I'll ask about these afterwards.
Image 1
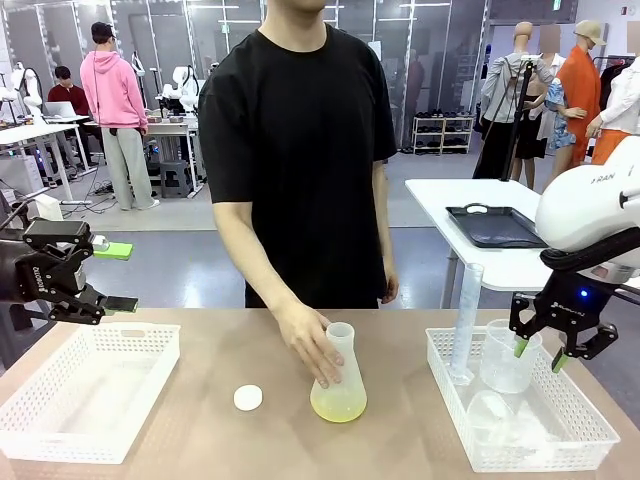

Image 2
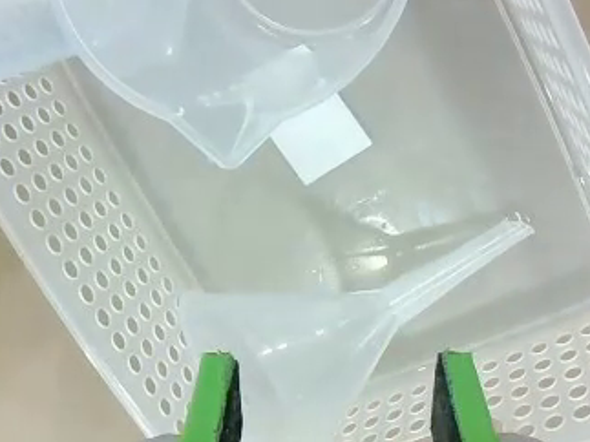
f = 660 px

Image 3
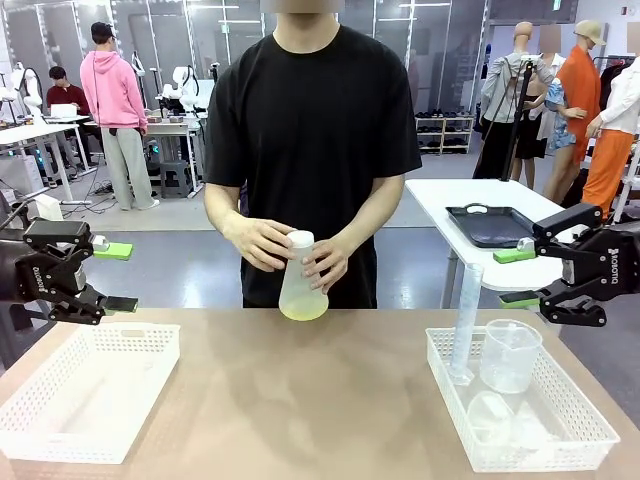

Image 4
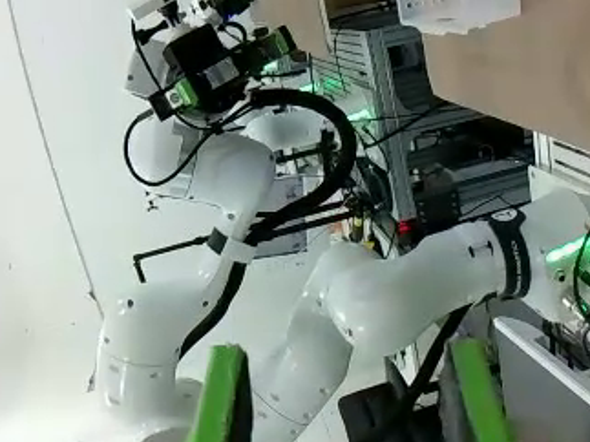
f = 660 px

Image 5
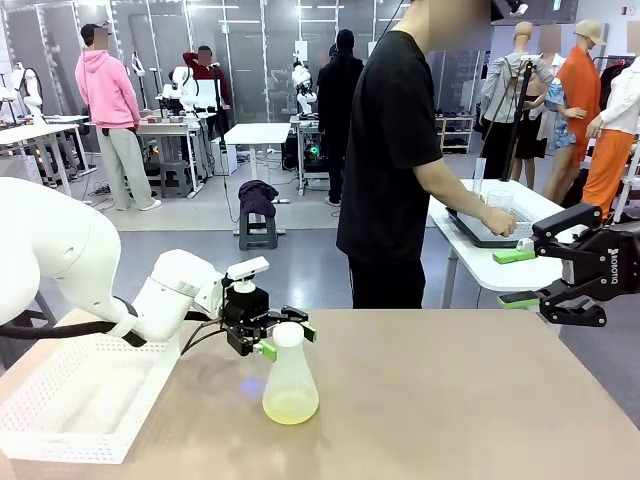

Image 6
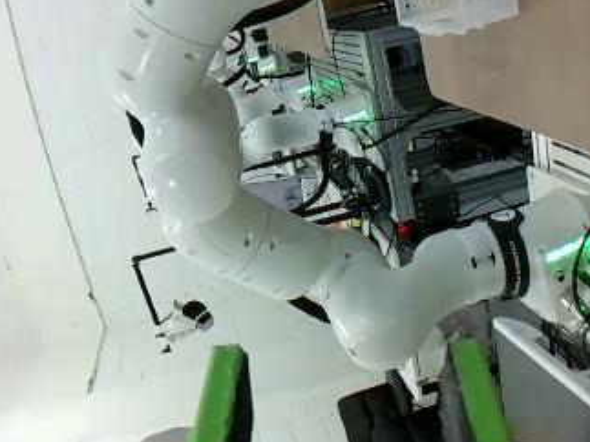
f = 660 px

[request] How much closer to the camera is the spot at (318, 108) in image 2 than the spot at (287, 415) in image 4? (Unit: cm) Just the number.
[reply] 57.3
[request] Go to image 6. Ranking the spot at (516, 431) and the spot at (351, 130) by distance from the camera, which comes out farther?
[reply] spot at (351, 130)
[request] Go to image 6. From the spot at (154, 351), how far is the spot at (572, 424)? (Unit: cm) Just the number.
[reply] 381.4
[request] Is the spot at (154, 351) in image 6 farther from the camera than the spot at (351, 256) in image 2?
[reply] yes
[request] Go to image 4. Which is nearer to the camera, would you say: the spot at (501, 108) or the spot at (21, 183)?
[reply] spot at (501, 108)
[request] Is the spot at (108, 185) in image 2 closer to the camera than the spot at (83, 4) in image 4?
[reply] yes
